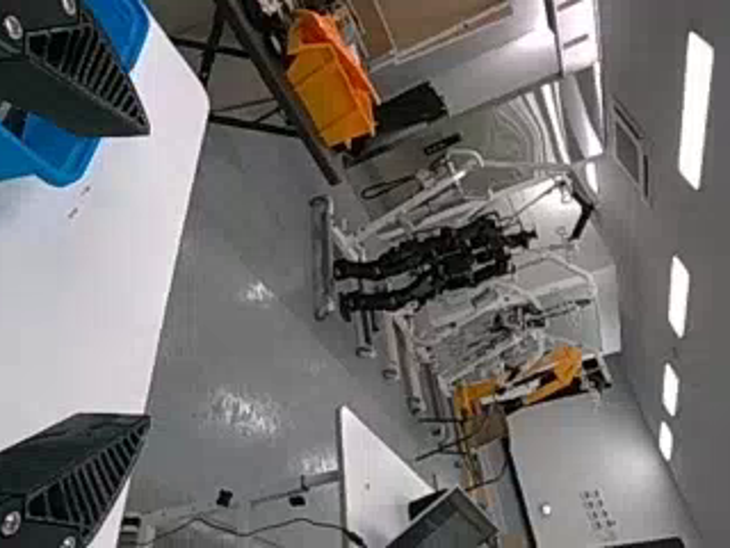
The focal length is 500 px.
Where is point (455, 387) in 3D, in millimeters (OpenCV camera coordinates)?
(1119, 1421, 6334)

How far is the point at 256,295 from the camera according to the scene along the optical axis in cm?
242.8

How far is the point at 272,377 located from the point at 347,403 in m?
0.896

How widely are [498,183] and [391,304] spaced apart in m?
2.174

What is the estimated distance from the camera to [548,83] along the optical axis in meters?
4.692

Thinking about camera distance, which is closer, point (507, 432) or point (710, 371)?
point (507, 432)

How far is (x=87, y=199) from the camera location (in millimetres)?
483

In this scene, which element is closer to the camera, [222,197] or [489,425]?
[222,197]

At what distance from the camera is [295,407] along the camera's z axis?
2447mm

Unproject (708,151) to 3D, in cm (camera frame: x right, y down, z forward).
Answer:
(244.0, -87.4, 368.9)

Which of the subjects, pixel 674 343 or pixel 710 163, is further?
pixel 674 343

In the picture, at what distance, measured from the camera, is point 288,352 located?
2.560m

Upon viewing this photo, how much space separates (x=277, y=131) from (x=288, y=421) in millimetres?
1386

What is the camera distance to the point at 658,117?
13.826ft

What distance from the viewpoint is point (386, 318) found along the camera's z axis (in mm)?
4357

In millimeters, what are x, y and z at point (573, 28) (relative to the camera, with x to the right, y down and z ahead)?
(1725, -2043, 4214)

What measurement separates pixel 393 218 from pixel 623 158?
2784 mm

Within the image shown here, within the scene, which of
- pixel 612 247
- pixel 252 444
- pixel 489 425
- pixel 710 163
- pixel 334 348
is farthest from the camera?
pixel 612 247

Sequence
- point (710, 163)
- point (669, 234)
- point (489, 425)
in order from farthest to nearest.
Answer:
1. point (669, 234)
2. point (489, 425)
3. point (710, 163)

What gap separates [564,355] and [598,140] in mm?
2379

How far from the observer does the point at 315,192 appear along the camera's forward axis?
12.563 feet

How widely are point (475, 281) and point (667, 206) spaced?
2.530 metres

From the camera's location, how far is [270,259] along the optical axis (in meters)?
2.703
